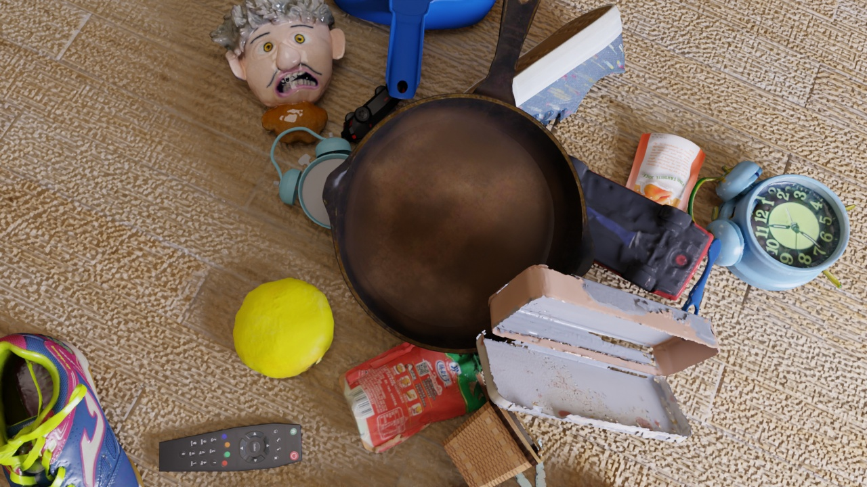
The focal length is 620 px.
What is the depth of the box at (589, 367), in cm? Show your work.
Edges: (497, 291), (710, 357)
Actual size: about 19.1 cm
Apparent size = sqrt((710 - 497)^2 + (357 - 291)^2) = 223 px
Depth = focal length * actual size / apparent size = 620 * 19.1 / 223 = 53.1 cm
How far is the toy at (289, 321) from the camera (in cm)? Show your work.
Edges: (232, 330), (334, 330)
Actual size: about 9.4 cm
Apparent size = 334 - 232 = 102 px
Depth = focal length * actual size / apparent size = 620 * 9.4 / 102 = 57.1 cm
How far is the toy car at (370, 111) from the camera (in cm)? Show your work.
Edges: (341, 137), (389, 94)
Actual size: about 6.6 cm
Apparent size = sqrt((389 - 341)^2 + (137 - 94)^2) = 64 px
Depth = focal length * actual size / apparent size = 620 * 6.6 / 64 = 63.9 cm
